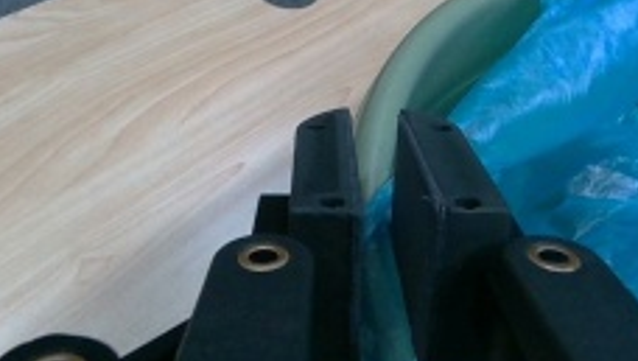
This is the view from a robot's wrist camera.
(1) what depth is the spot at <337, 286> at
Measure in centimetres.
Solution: 8.2
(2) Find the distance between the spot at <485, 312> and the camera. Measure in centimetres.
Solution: 7.9
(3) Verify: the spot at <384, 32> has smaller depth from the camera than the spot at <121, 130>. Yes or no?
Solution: No.
